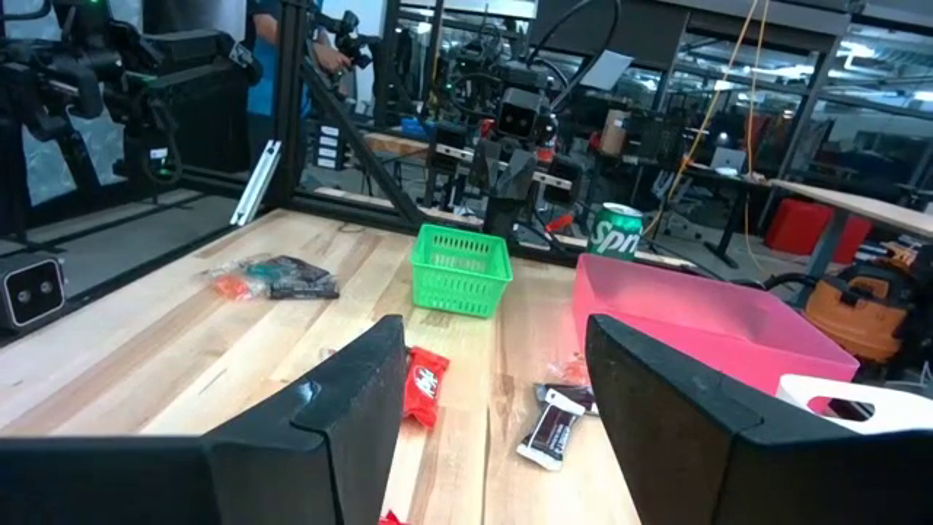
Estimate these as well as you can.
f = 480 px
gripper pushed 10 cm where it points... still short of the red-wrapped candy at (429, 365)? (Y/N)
Y
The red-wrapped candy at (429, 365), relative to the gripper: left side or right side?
left
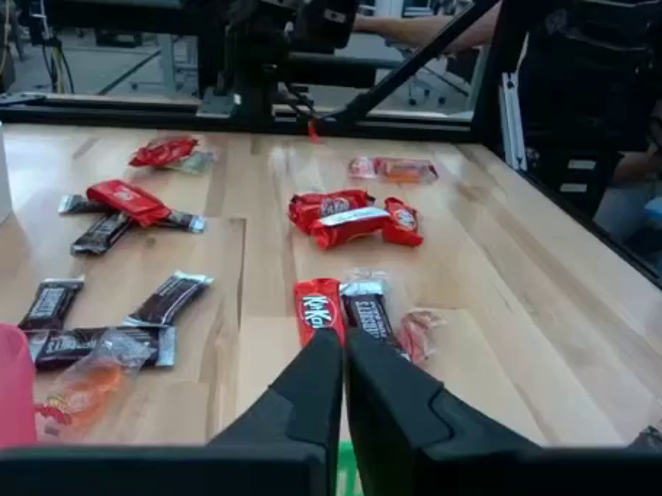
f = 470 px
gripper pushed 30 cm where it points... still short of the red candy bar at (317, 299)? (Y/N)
N
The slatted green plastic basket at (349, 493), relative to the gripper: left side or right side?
right
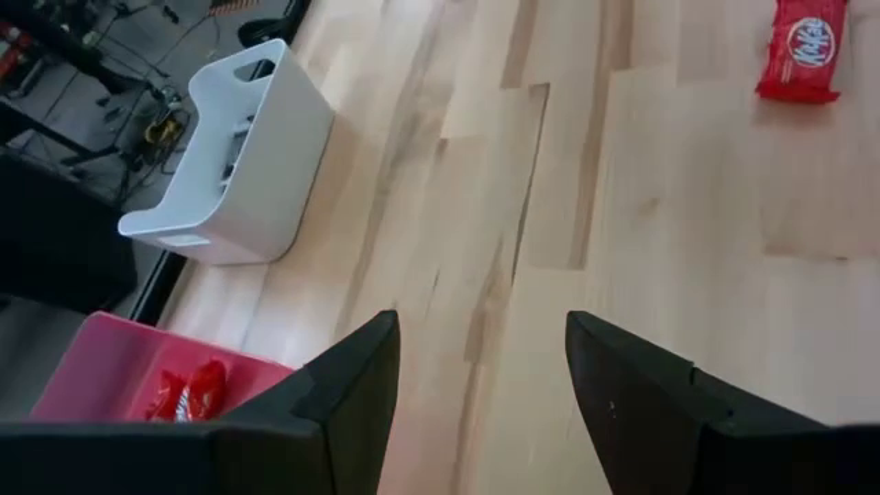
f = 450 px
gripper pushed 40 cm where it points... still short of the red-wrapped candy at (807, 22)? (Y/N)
N
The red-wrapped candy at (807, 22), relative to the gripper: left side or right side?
right
